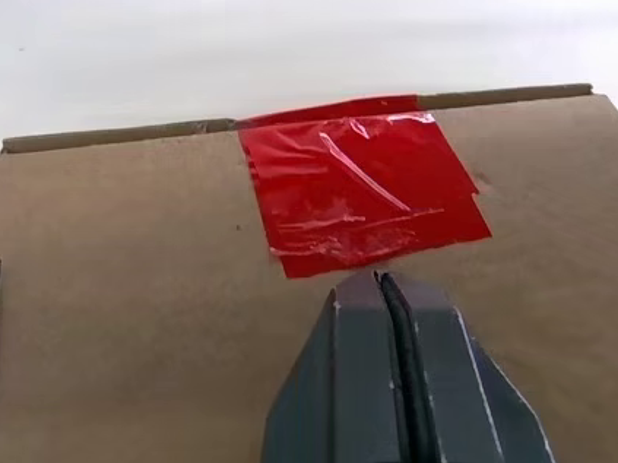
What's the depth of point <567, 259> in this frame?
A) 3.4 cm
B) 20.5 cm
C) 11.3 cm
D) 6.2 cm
C

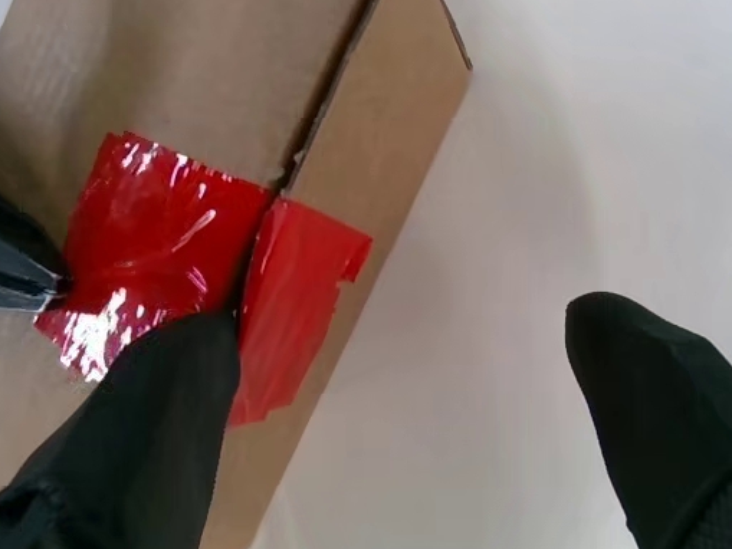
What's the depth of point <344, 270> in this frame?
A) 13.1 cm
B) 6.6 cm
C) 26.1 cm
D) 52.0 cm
A

